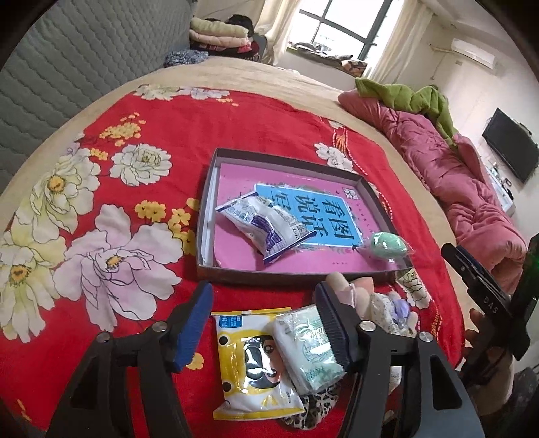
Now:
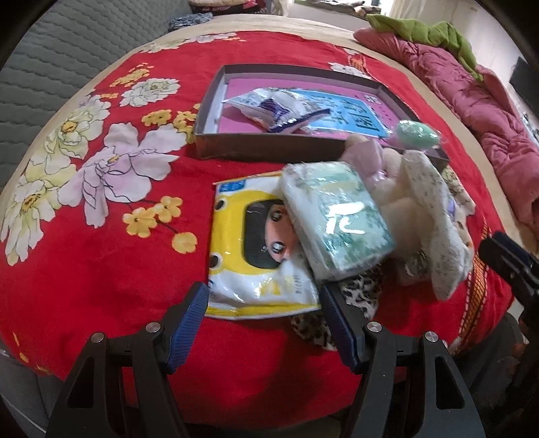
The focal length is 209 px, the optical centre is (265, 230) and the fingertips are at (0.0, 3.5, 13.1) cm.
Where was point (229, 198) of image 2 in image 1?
[230, 335]
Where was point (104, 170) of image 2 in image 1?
[105, 275]
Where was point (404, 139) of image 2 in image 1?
[375, 251]
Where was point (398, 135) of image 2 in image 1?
[371, 247]
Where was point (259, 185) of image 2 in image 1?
[253, 324]
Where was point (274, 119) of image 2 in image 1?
[266, 242]
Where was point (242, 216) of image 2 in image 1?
[243, 352]
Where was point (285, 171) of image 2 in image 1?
[277, 321]
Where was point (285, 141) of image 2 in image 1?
[276, 277]
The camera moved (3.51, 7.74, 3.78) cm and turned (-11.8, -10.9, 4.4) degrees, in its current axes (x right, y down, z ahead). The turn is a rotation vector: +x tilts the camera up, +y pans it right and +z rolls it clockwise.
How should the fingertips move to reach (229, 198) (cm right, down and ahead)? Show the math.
Same point in image 1: (230, 335)
Lens distortion: too large to triangulate
Depth by eye ≈ 14.8 cm
Right of the camera ≈ -2.7 cm
Down from the camera ≈ -2.3 cm
Offset = (right, down, depth) - fingertips = (-2.7, -2.3, 14.8) - (0.0, 3.5, 13.1) = (-2.7, -5.8, 1.7) cm
Between the fingers? no
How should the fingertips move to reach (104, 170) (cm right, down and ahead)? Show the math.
Same point in image 1: (105, 275)
Lens distortion: too large to triangulate
Depth by eye ≈ 15.2 cm
Right of the camera ≈ -15.8 cm
Down from the camera ≈ -5.9 cm
Offset = (right, down, depth) - fingertips = (-15.8, -5.9, 15.2) - (0.0, 3.5, 13.1) = (-15.8, -9.4, 2.1) cm
Between the fingers? no
